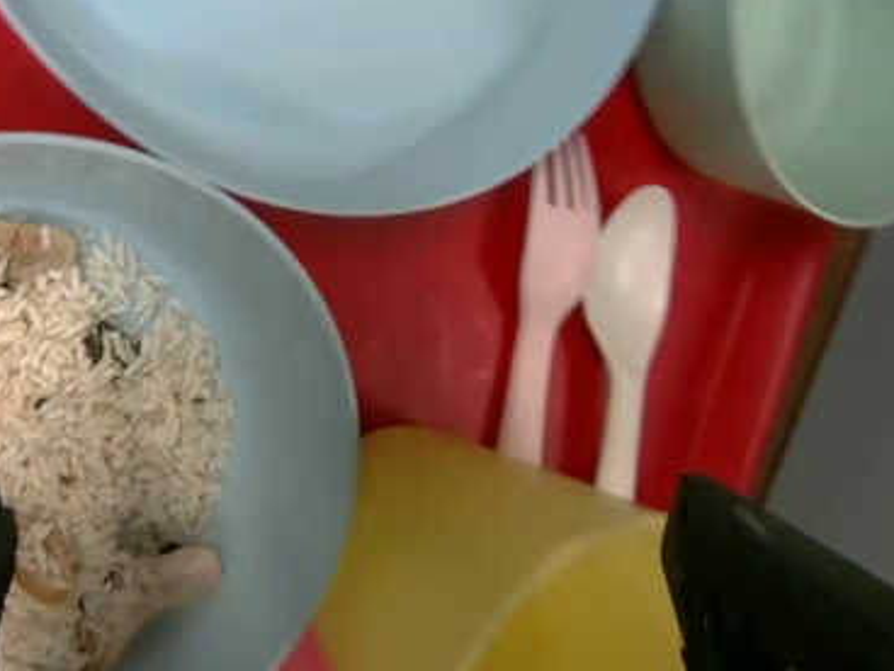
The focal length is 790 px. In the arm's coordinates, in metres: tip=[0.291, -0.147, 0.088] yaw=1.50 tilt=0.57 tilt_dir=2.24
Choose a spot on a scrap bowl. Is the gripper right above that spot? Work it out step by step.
Scrap bowl: at (261, 317)
Spot straight below the gripper: (161, 354)
Gap right in the image ≈ 0.018 m
Gap up in the image ≈ 0.009 m
Image right, in the arm's axes = (cos(yaw), sin(yaw)) = (cos(1.50), sin(1.50)) = (0.071, 0.997)
Image up, in the arm's axes = (-sin(yaw), cos(yaw)) = (-0.997, 0.071)
Move = gap right × image right + gap up × image up = 0.018 × (0.071, 0.997) + 0.009 × (-0.997, 0.071) = (-0.008, 0.019) m
Target = tip + move = (0.291, -0.147) + (-0.008, 0.019) = (0.283, -0.128) m
Length of the move = √((-0.008)² + 0.019²) = 0.021 m
Lined up (within 0.02 m)? 0.021 ≥ 0.02, so no
